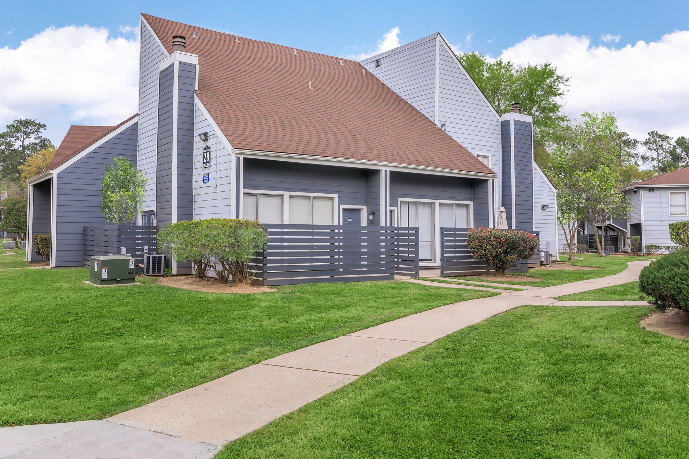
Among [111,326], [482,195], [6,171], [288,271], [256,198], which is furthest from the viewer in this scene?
[6,171]

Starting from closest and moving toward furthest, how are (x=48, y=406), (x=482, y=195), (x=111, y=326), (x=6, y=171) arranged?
(x=48, y=406), (x=111, y=326), (x=482, y=195), (x=6, y=171)

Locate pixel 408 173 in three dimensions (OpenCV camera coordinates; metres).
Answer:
(2.23, -1.96, 17.48)

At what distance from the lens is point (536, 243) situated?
15.3 m

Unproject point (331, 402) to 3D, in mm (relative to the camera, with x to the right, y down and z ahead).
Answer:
(-112, 1457, 4230)

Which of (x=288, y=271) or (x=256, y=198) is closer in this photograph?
(x=288, y=271)

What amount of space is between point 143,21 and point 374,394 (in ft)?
57.6

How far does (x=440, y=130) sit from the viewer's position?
66.3 feet

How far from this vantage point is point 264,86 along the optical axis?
17.5m

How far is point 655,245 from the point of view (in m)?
34.9

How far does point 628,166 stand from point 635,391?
166 ft

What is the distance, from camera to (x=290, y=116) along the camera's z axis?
1616 centimetres

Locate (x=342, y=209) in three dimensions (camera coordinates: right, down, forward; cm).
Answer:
(-5, -66, 1644)

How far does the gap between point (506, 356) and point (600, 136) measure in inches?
1212

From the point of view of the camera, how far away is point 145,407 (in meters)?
4.25

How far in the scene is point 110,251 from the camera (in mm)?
14414

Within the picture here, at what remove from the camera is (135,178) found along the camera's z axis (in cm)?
1638

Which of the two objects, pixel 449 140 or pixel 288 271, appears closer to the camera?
pixel 288 271

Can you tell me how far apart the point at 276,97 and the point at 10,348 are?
41.0ft

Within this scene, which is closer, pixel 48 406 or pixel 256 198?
pixel 48 406

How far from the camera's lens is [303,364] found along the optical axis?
5.50m

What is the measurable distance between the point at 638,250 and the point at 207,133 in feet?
110

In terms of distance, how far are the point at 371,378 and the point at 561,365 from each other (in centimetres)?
197
